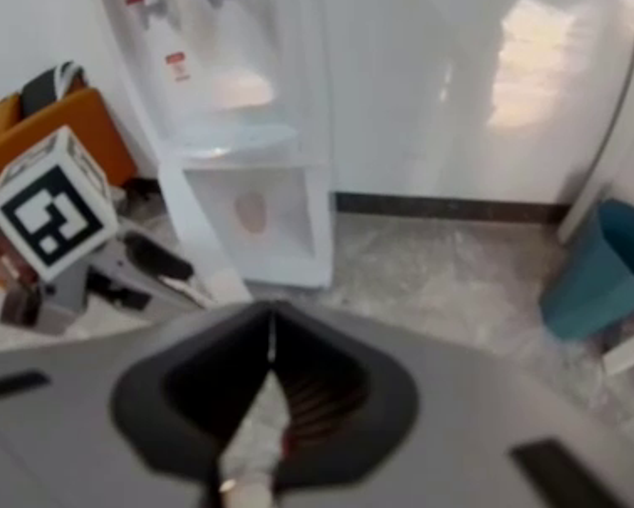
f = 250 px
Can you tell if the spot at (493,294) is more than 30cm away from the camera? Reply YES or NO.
YES
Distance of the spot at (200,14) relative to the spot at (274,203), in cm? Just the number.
48.6
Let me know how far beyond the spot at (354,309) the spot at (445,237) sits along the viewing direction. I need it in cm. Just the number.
10.7
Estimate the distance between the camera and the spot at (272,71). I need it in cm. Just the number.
26.6
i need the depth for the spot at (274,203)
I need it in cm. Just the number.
65.7
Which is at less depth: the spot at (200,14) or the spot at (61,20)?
spot at (200,14)
